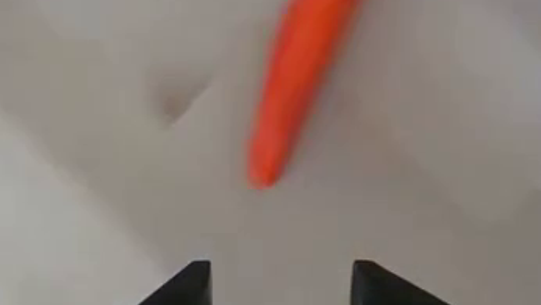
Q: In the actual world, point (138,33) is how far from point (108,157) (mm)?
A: 48mm.
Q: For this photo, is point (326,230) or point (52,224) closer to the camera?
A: Point (326,230).
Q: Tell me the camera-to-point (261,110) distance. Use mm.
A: 157mm.
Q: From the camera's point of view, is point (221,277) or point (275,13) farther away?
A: Point (221,277).
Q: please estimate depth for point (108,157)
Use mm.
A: 190mm.
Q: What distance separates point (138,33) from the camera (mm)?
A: 176mm.
